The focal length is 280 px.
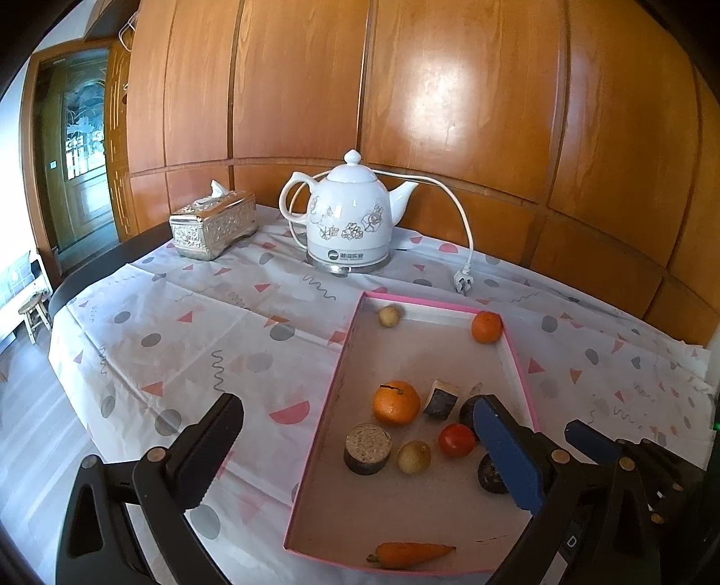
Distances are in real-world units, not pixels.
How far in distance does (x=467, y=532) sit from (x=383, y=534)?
6.4 centimetres

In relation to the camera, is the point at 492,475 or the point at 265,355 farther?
the point at 265,355

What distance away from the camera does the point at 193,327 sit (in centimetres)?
31.6

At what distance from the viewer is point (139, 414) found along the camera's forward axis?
19.7 centimetres

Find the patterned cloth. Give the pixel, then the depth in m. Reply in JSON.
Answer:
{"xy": [202, 337], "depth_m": 0.302}

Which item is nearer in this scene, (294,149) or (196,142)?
(294,149)

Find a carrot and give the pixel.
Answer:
[409, 553]

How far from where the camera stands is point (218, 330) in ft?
1.037

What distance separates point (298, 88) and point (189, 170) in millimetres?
470

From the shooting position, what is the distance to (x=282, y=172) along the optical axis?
59.0 cm

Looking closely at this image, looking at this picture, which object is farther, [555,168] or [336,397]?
[555,168]

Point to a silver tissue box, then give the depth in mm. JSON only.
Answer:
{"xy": [211, 225], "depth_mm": 445}

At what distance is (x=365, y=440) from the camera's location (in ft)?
0.611

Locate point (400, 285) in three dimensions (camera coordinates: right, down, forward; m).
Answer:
(0.064, -0.040, 0.403)

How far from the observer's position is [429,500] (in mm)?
170

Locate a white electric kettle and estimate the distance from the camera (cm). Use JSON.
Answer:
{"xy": [348, 220], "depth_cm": 39.9}

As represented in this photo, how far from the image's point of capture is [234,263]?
18.16 inches

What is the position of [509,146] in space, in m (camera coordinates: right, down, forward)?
(0.279, -0.306, 0.381)

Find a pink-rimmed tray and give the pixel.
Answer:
[355, 333]

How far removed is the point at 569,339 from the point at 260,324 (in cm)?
46.2

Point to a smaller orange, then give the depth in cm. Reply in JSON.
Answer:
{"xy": [486, 327], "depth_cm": 30.8}

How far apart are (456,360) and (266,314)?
0.797 feet

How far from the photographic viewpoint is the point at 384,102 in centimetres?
42.2
